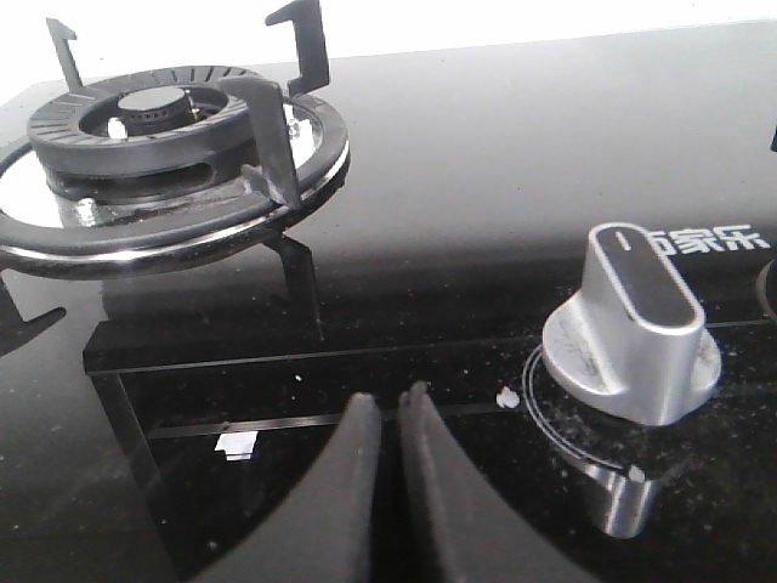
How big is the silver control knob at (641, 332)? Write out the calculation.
Actual size ≈ 3.9 cm
Endpoints: (604, 411), (673, 266)
Apparent size = √((673 − 604)² + (411 − 266)²) = 161 px
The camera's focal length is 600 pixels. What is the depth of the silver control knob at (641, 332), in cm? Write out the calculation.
Distance from the camera = focal length × actual size ÷ apparent size = 600 × 3.9 ÷ 161 = 14.5 cm
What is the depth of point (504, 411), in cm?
16.3
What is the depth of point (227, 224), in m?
0.255
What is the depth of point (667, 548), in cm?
12.7
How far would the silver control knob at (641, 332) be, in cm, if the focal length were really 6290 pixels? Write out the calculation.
Distance from the camera = focal length × actual size ÷ apparent size = 6290 × 3.9 ÷ 161 = 152.4 cm
